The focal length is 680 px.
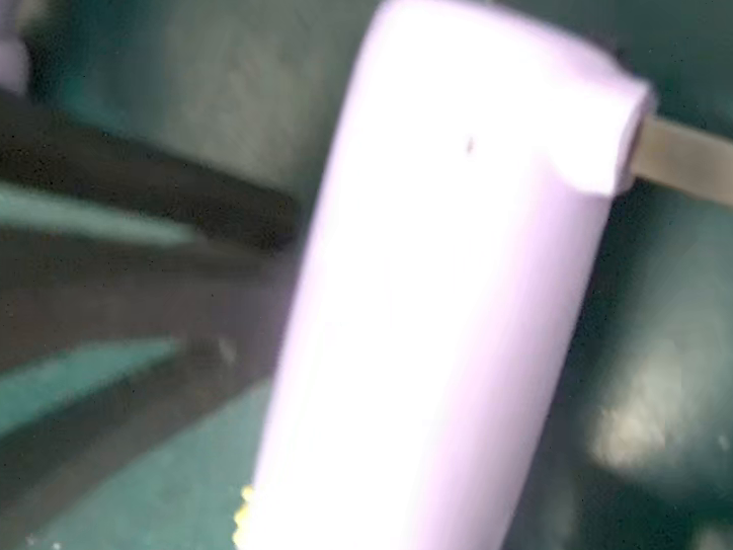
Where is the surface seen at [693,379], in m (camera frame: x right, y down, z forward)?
(0.048, 0.014, 0.092)

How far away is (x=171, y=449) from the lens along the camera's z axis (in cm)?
17.2

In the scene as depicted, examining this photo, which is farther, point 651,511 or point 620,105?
point 651,511

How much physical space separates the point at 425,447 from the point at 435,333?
0.013 m

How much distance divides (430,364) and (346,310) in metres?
0.012

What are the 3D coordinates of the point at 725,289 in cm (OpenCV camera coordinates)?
(5.1, 0.2, 8.8)

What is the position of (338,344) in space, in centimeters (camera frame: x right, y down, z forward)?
(-0.2, 0.8, 8.4)

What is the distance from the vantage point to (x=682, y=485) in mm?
95

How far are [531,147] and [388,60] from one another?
0.063ft

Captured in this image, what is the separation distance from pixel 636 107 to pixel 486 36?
1.8 cm

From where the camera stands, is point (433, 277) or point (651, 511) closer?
point (433, 277)

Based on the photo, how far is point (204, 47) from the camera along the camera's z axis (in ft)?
0.500

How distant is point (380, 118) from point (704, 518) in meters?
0.070

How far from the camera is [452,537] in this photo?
0.085m

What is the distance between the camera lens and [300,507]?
3.52 inches

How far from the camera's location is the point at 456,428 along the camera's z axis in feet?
0.265

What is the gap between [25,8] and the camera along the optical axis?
195mm

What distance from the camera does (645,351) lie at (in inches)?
3.79

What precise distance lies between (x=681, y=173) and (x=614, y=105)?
0.025m

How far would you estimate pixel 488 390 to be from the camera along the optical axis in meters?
0.080
